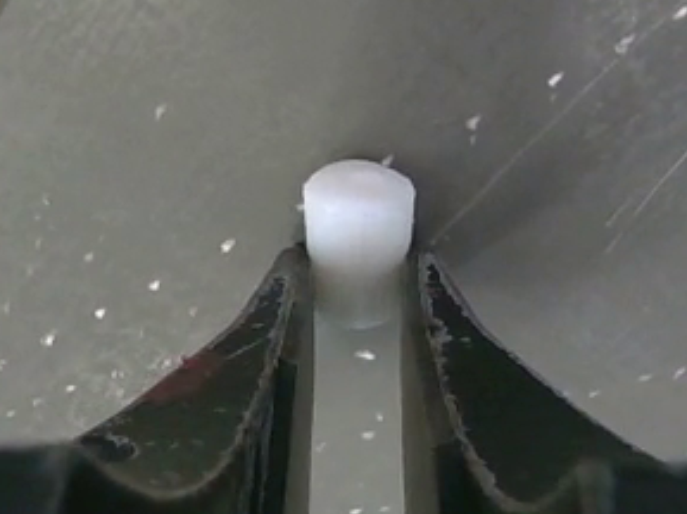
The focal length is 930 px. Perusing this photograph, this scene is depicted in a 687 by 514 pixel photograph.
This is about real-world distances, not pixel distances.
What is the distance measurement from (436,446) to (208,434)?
0.065ft

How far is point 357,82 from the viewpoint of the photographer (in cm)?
13.4

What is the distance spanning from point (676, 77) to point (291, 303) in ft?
0.21

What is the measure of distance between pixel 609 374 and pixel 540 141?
0.154 ft

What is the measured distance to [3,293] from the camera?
0.533 feet

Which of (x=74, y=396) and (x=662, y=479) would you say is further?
(x=74, y=396)

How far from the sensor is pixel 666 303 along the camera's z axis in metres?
0.15

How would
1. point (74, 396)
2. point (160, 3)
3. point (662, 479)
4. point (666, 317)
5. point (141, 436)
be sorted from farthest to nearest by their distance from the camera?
point (74, 396) → point (666, 317) → point (160, 3) → point (141, 436) → point (662, 479)

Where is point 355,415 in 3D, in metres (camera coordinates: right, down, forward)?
(0.002, 0.028, 0.171)

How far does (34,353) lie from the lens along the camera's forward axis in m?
0.17

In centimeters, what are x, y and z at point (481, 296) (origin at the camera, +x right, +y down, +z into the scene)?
(2.3, 0.6, 15.4)

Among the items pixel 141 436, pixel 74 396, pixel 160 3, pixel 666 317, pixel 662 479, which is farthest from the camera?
pixel 74 396

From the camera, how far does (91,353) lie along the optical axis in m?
0.17

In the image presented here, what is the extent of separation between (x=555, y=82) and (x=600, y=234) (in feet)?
0.09

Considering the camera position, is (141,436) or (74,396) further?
(74,396)

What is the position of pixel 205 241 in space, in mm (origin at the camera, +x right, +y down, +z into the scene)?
(-22, -3, 153)

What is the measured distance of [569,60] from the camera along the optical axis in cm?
13.0

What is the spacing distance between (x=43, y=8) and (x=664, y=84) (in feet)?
0.30

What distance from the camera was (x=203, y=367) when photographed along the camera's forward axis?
10.1 centimetres

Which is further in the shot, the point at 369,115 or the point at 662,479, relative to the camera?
the point at 369,115

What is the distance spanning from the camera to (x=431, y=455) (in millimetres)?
82

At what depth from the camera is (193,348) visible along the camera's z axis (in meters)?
0.17

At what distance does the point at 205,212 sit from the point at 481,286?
0.151ft
